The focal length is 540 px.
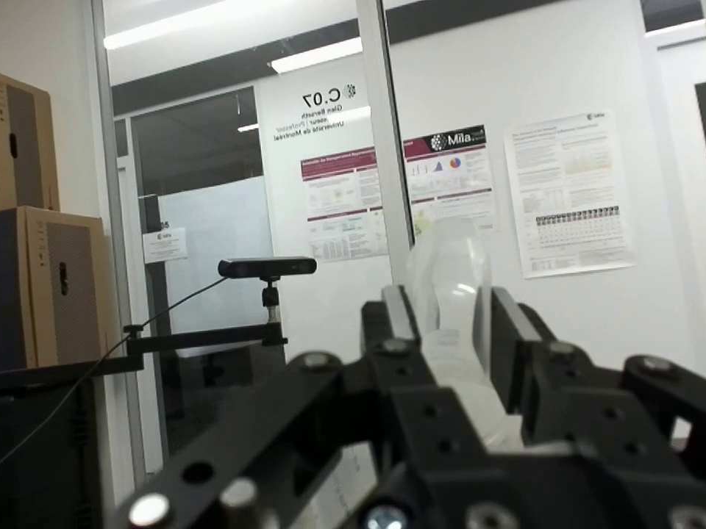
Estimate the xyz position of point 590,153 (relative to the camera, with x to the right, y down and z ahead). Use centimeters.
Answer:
(116.8, -54.6, 268.7)

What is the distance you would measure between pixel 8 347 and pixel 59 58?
1215 mm

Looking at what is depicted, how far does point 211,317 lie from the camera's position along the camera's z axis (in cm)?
287.3

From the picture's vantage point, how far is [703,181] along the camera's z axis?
2560 millimetres

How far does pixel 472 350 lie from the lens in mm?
162

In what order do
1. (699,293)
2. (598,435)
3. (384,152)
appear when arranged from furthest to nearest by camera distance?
1. (699,293)
2. (384,152)
3. (598,435)

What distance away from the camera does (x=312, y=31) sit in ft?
8.993

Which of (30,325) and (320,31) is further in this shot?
(320,31)

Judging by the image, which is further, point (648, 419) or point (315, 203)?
point (315, 203)

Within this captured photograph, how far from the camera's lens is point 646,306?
2633 mm

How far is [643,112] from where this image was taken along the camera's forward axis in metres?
2.623

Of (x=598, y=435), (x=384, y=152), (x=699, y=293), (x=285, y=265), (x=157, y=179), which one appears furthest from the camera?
(x=157, y=179)

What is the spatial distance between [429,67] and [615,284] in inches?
57.59

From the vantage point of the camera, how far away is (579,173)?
2.703 metres

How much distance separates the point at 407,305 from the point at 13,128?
2.472 m

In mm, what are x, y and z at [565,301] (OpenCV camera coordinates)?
(1065, 187, 2736)

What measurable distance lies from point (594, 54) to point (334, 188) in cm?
144.3

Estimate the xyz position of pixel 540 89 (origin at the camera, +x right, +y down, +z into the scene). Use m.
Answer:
(0.941, -0.884, 2.741)

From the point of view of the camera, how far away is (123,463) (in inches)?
83.15

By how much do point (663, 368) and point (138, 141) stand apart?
11.391 feet

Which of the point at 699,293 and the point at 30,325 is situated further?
the point at 699,293

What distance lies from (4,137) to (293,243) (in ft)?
4.642

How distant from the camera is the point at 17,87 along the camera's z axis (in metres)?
2.173
